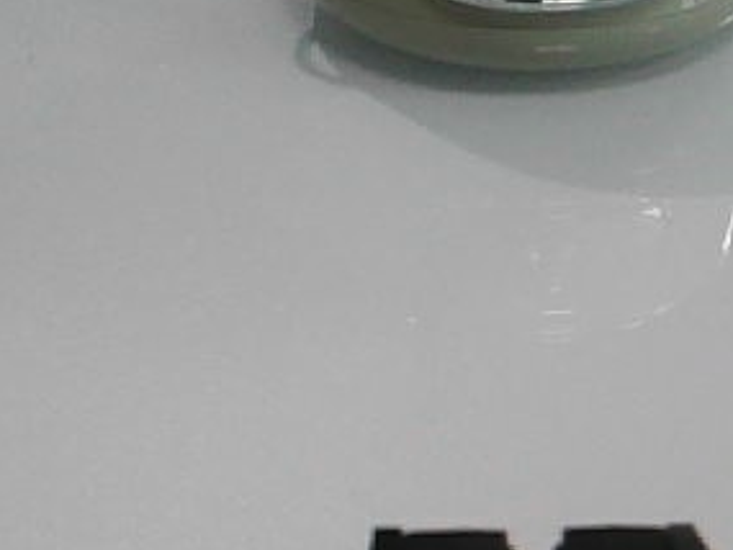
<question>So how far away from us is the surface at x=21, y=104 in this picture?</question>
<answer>About 59.2 cm.</answer>
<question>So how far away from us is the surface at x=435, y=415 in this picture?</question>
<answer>About 40.5 cm.</answer>
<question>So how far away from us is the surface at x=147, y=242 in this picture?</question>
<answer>About 49.7 cm.</answer>
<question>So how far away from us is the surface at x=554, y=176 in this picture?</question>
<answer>About 51.9 cm.</answer>
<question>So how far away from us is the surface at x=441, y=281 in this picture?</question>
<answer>About 46.3 cm.</answer>
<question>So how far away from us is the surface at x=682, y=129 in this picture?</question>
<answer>About 54.5 cm.</answer>
